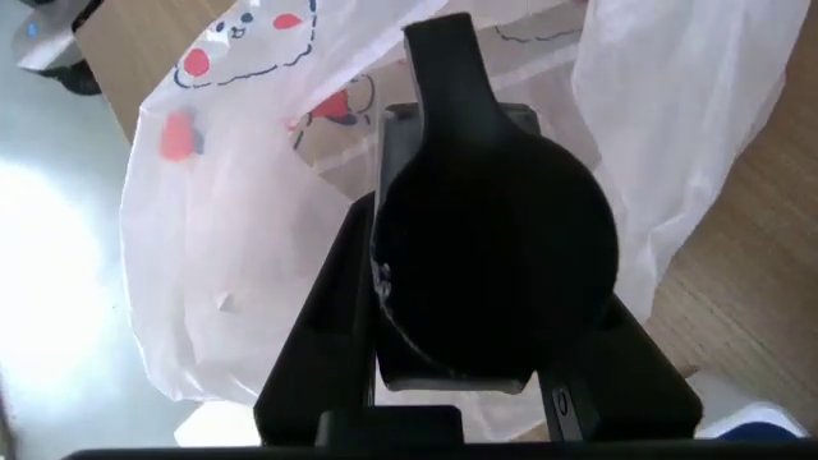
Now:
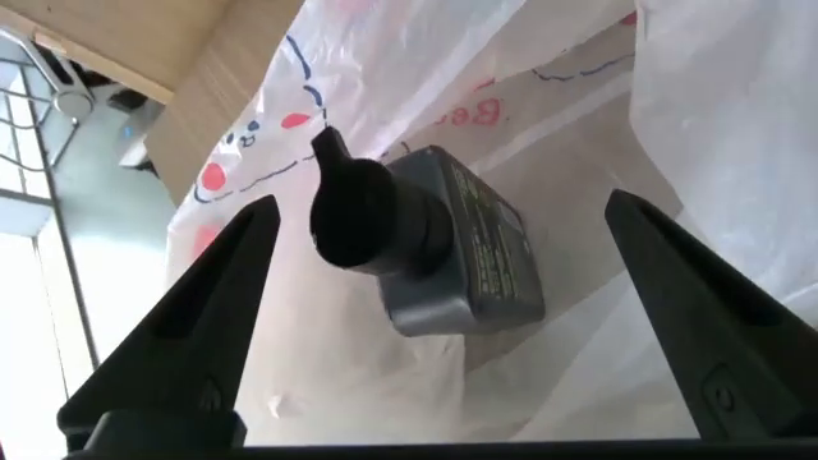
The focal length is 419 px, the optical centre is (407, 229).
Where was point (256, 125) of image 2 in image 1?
[249, 18]
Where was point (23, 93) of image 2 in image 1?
out of view
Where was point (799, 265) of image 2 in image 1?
[670, 202]
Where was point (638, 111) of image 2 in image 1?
[577, 78]
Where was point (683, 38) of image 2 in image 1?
[621, 20]
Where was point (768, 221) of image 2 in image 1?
[656, 171]
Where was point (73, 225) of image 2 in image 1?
out of view
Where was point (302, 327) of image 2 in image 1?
[254, 233]
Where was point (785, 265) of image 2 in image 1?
[661, 203]
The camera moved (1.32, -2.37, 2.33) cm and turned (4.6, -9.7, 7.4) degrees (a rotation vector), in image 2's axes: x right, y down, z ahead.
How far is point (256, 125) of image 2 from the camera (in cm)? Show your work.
Match in image 1: (249, 18)
Lens distortion: small
With the camera's turn undone = (249, 18) rotated by (-4.6, 9.7, -7.4) degrees = (308, 84)
Parallax in x = 308 − 256 = 52 px
Pixels from centre = 308 − 407 = -99 px
Depth = (focal length × move right − pixels from centre × move ahead) ÷ parallax = (419 × 1.32 − (-99) × 2.33) ÷ 52 = (553.08 − (-230.67)) ÷ 52 = 783.75 ÷ 52 = 15.1 cm
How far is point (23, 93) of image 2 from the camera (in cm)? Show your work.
Match in image 1: out of view, so can't triangulate
Depth ≈ 227.5 cm
